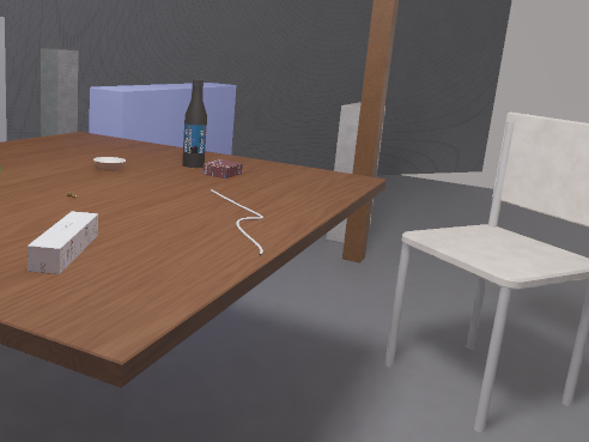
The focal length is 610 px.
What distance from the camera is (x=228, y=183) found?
147.0 centimetres

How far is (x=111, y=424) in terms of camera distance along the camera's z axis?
5.262 ft

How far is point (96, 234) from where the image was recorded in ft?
3.22

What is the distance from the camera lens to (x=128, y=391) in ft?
5.79

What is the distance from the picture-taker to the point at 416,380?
204.0 cm

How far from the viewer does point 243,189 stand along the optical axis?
4.671 feet

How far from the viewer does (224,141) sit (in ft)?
9.36

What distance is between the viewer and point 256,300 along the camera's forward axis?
251.8 centimetres

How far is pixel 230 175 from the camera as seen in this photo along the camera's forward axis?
5.054 ft
